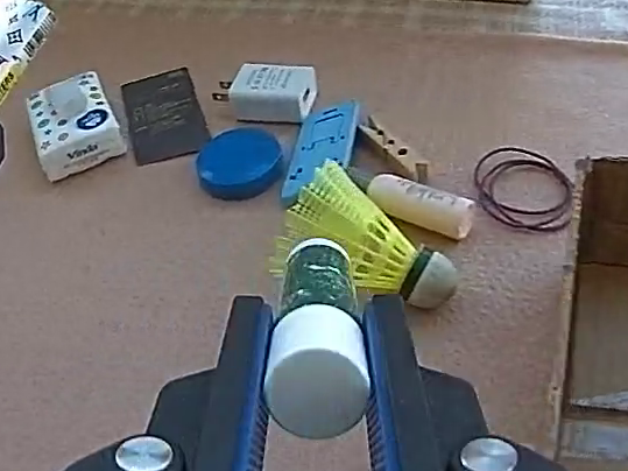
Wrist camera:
If the arms must not cross, with one working from the image's left and the other from its right, which object goes to the right arm, the white charger at <268, 95> or the black card at <159, 105>?
the white charger
Would the black card at <159, 105> sit on the right once the photo is rotated through 180 degrees?
yes
